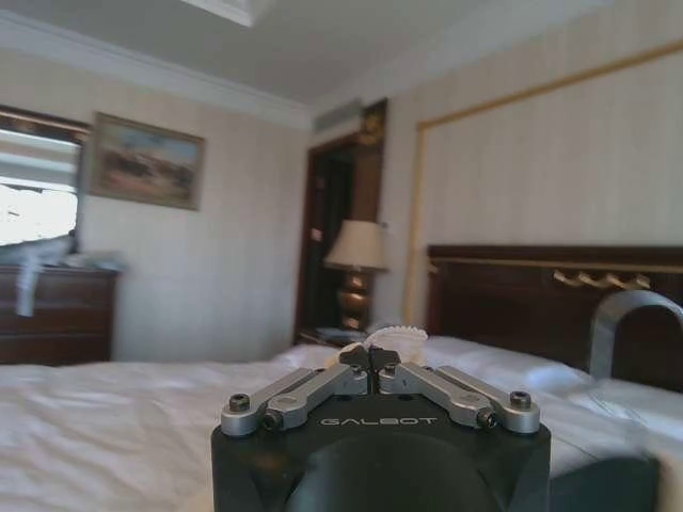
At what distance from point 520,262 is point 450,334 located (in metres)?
0.58

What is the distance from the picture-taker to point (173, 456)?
860mm

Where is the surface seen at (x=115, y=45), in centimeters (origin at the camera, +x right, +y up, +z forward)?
(-167.7, 158.4, 306.5)

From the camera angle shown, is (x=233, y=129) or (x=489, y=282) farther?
(x=233, y=129)

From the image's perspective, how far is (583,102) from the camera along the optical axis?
6.228ft

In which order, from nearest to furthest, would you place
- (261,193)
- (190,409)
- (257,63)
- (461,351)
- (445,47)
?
1. (190,409)
2. (461,351)
3. (445,47)
4. (257,63)
5. (261,193)

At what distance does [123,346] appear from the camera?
3.21 metres

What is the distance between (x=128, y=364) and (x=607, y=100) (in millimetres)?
2216

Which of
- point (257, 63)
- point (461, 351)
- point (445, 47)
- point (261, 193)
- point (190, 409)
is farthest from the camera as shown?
point (261, 193)

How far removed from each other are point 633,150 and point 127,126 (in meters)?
3.24

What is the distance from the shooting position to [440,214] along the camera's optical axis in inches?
101.19

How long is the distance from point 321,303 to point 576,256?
8.112 ft

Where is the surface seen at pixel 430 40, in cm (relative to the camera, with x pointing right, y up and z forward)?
(56.1, 143.0, 270.8)

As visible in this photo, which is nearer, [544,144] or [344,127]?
[544,144]

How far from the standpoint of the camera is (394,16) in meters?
2.50

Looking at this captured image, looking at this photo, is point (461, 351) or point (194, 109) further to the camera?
point (194, 109)

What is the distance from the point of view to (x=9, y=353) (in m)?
2.46

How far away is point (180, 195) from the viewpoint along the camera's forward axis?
341.8 centimetres

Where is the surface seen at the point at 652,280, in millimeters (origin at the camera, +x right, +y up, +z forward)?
(1172, -74, 1584)

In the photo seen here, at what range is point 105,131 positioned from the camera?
309.9 cm

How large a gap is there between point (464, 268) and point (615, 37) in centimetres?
123.6

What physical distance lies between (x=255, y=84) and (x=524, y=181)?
8.222 ft

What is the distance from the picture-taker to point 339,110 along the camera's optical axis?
3.61 metres
